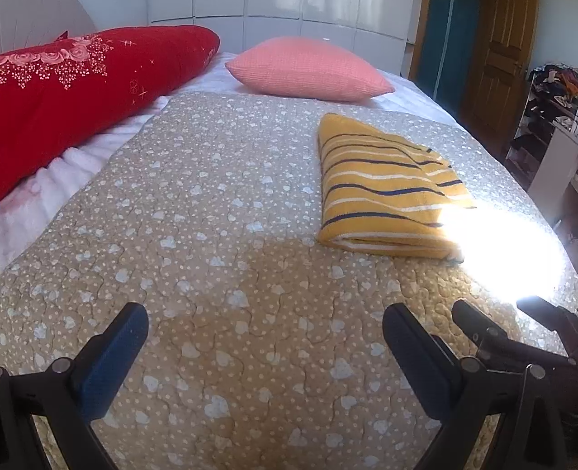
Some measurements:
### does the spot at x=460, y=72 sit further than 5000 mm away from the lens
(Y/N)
N

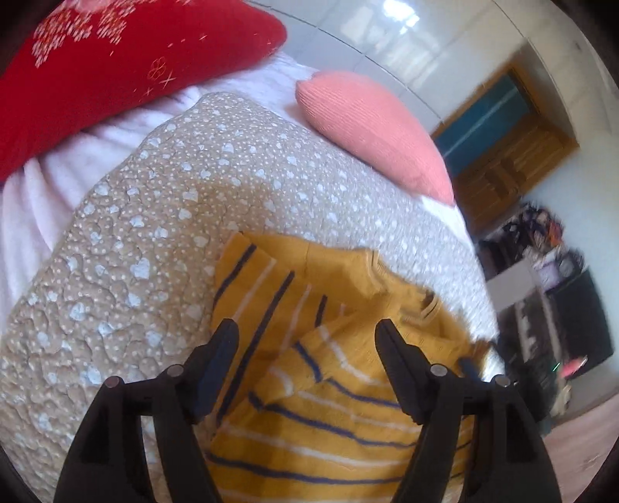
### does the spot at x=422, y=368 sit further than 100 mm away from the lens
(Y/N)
N

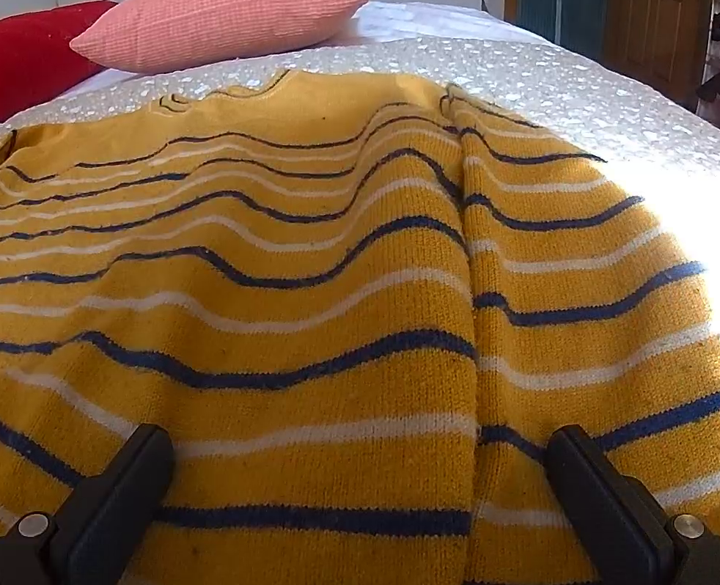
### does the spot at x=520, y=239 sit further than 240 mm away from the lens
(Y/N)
N

